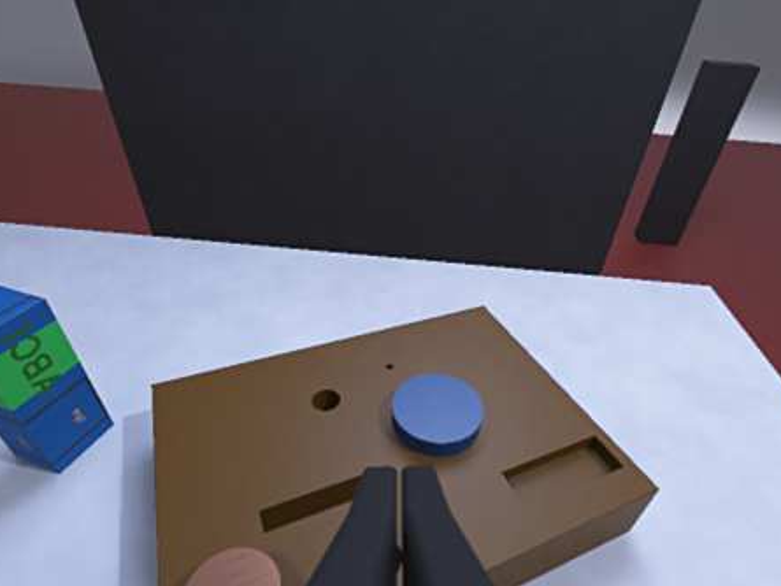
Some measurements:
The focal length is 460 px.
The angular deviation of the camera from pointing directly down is 56 deg.
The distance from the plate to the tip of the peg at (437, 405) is 1.1 cm.
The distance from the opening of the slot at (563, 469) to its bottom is 0.9 cm.
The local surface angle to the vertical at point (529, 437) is 90 deg.
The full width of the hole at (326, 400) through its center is 1.5 cm.
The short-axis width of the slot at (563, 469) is 2.0 cm.
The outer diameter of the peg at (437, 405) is 4.5 cm.
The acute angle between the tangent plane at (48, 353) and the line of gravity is 0 deg.
